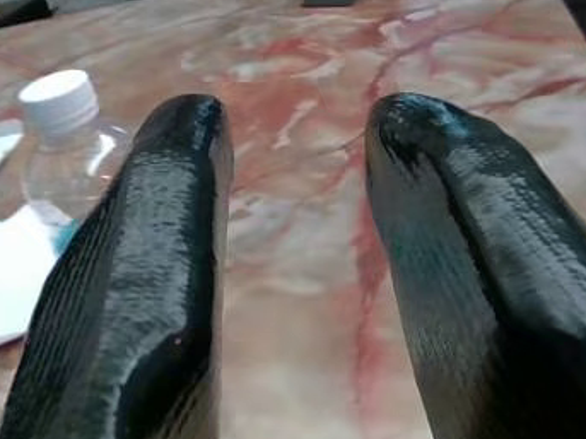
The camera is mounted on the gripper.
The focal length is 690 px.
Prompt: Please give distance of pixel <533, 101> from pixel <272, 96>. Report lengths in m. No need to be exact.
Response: About 0.20 m.

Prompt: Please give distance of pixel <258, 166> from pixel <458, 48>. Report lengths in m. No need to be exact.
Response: About 0.21 m.

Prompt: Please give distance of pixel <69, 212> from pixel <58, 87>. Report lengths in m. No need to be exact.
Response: About 0.05 m.

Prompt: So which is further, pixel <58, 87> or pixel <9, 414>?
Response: That would be pixel <58, 87>.

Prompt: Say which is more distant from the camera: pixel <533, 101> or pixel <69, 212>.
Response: Pixel <533, 101> is deeper.

